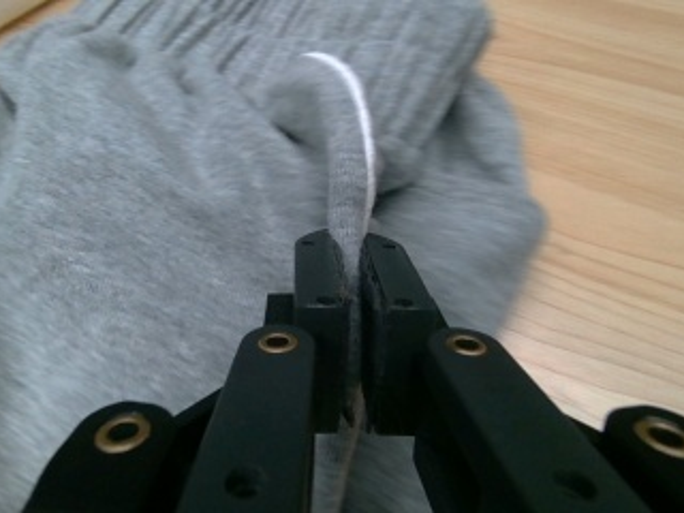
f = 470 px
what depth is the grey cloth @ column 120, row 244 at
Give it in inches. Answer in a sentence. In this image, the depth of the grey cloth @ column 120, row 244 is roughly 5.0 inches.
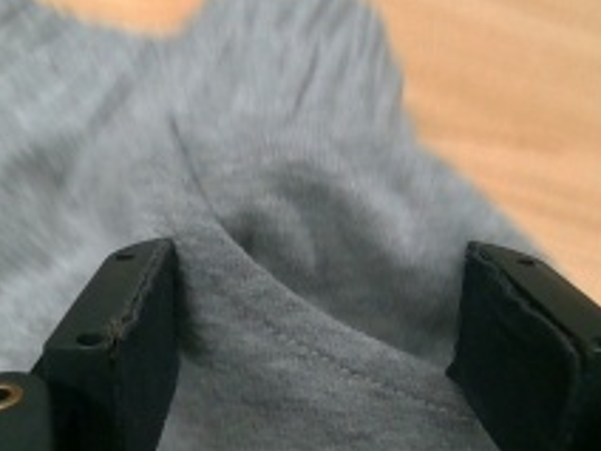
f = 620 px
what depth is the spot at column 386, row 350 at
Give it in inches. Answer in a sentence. In this image, the depth of the spot at column 386, row 350 is roughly 4.1 inches.
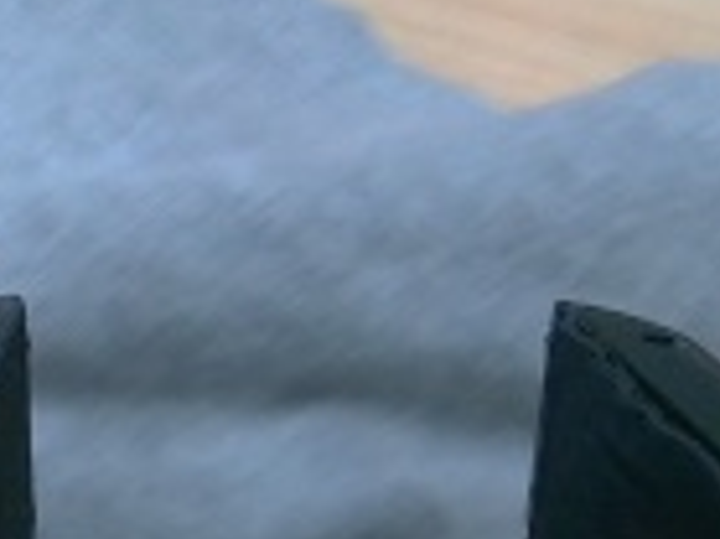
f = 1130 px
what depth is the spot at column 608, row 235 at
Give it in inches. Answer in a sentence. In this image, the depth of the spot at column 608, row 235 is roughly 5.1 inches.
